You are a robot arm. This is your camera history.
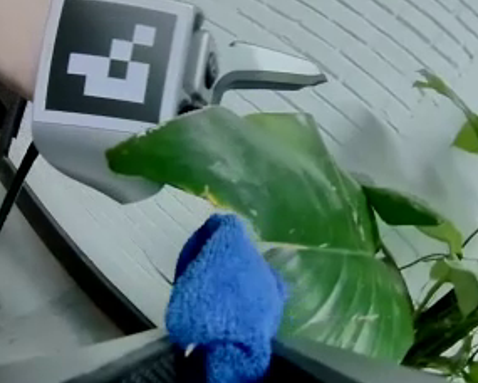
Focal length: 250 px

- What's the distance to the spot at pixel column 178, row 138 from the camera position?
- 9.4 cm
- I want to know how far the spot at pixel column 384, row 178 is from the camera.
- 63.1 cm
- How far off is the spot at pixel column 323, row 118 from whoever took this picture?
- 66.0 cm
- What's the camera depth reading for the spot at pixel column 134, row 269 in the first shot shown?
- 90.8 cm
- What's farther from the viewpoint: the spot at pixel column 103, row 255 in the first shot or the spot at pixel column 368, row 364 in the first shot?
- the spot at pixel column 103, row 255 in the first shot
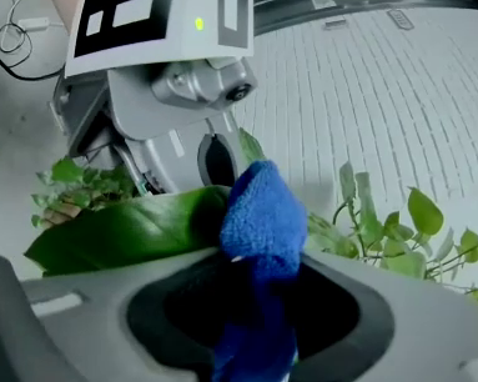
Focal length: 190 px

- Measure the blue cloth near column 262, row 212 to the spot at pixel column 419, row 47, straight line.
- 136.0 cm
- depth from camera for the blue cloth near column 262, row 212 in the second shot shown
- 6.5 cm
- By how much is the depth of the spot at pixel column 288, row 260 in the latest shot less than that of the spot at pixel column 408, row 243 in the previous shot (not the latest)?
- 56.4 cm
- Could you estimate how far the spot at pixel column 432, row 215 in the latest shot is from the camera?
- 29.0 cm
